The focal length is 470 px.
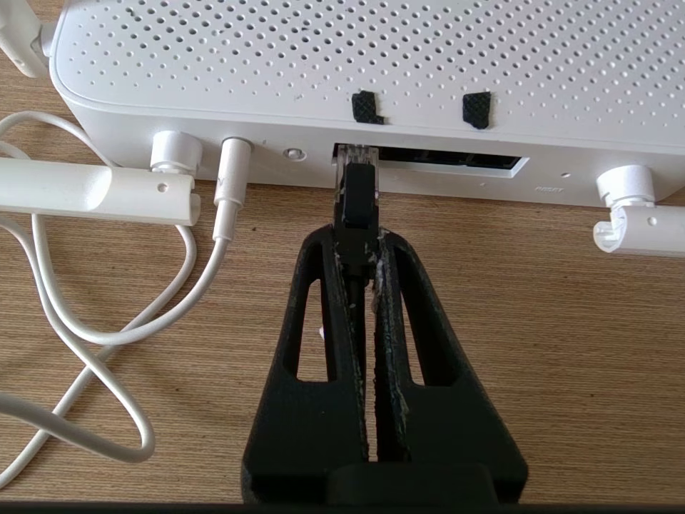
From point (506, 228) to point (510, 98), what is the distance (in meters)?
0.043

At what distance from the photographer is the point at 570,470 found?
134mm

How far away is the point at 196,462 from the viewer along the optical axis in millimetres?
122

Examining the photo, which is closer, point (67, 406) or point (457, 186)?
point (67, 406)

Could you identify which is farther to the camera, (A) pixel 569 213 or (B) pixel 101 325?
(A) pixel 569 213

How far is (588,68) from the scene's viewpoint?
13.6 centimetres

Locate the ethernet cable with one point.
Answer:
(355, 193)

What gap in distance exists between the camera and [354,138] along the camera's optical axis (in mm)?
126

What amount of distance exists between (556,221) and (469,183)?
36 mm

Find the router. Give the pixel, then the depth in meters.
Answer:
[400,65], 0.129 meters

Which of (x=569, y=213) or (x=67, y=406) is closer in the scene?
(x=67, y=406)

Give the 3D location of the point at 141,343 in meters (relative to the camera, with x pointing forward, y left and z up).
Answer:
(0.130, 0.058, -0.025)

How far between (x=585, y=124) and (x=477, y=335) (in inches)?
2.60

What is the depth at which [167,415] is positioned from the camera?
0.125 m

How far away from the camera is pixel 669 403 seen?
14.3cm

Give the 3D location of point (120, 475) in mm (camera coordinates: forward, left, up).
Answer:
(118, 59, -58)

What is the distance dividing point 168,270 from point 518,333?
10.8cm

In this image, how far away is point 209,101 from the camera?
0.393ft

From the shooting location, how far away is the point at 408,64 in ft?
0.425
